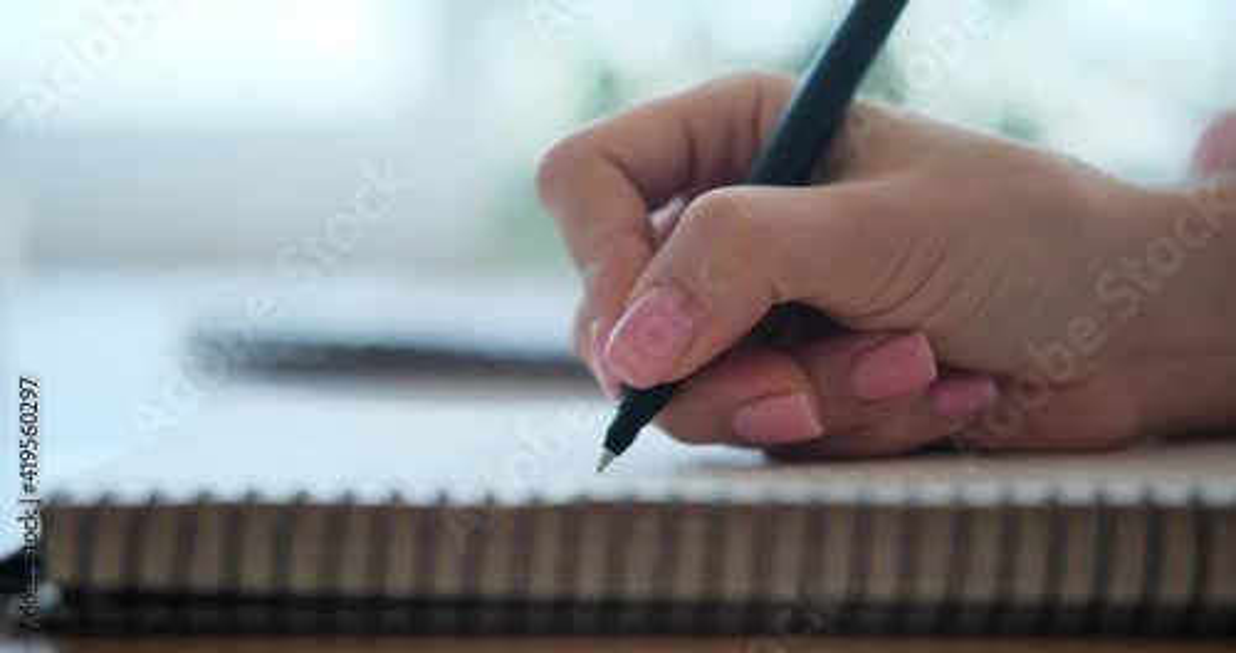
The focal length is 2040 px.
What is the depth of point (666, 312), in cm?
39.1
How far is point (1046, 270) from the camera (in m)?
0.41
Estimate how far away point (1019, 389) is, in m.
0.43
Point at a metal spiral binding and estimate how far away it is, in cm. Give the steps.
Pixel: (1200, 562)
Endpoints: (1190, 631), (1200, 490)
Span in pixels = √((1200 - 1190)² + (631 - 490)²) = 141 px
Physical span ≈ 2.3 cm
Distance from the camera = focal length × physical span / span in pixels = 2040 × 2.3 / 141 = 33.3 cm
